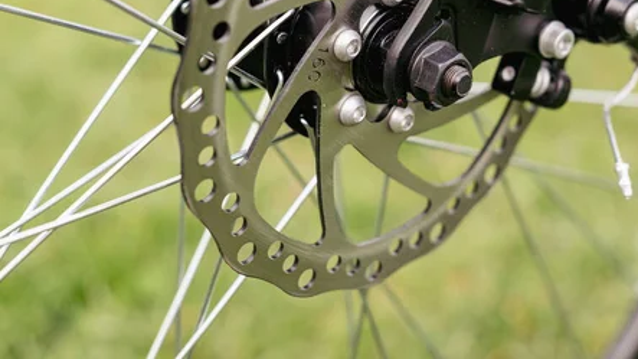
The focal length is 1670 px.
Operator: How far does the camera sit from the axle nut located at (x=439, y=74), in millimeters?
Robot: around 489 millimeters
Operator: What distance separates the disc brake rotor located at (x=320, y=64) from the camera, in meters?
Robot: around 0.485 meters
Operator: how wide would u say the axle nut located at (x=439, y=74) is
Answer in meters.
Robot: around 0.018 meters
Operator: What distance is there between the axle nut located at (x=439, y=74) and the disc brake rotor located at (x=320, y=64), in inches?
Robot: around 1.4 inches
